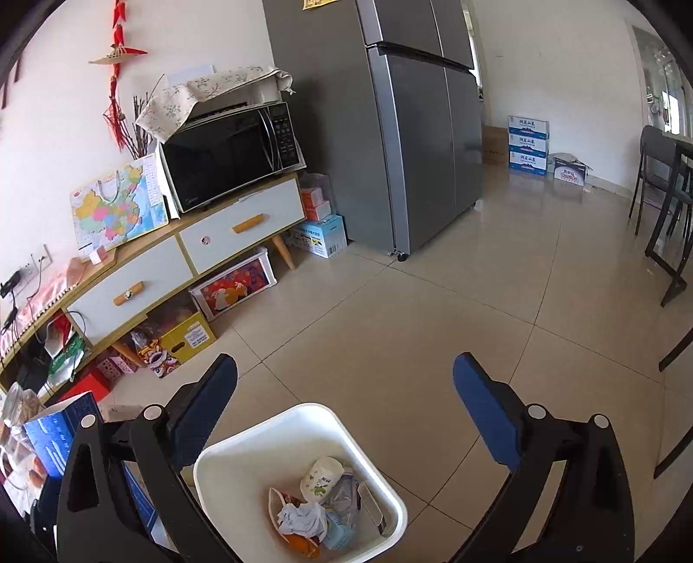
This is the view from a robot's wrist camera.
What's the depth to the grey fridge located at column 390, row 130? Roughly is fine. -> Somewhere near 0.76 m.
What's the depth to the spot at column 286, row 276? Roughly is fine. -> Somewhere near 1.11 m.
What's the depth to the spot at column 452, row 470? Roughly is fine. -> Somewhere near 0.42 m.
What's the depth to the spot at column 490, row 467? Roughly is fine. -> Somewhere near 0.40 m.
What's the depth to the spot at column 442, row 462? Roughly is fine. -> Somewhere near 0.44 m.
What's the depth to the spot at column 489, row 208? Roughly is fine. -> Somewhere near 1.36 m.
